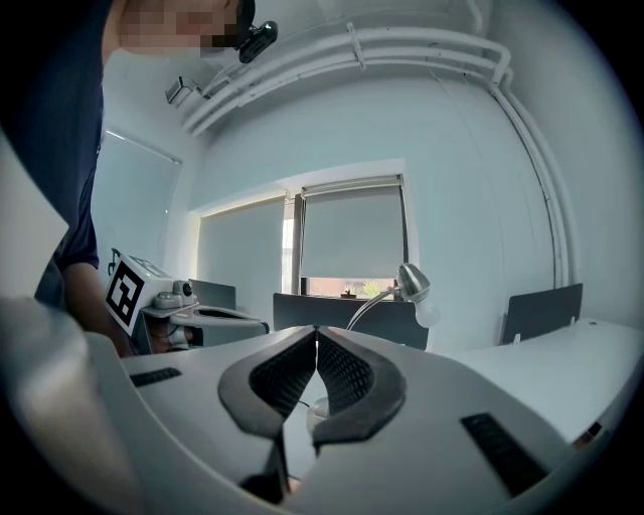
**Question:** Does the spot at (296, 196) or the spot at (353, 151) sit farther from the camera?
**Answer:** the spot at (296, 196)

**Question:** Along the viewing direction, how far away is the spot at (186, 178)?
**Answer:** approx. 54.2 inches

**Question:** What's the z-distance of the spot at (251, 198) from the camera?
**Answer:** approx. 48.8 inches

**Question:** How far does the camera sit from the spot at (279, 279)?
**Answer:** approx. 43.8 inches

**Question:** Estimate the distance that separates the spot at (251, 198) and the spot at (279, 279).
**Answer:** approx. 29.9 inches

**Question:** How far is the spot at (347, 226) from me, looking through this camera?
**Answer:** approx. 40.0 inches

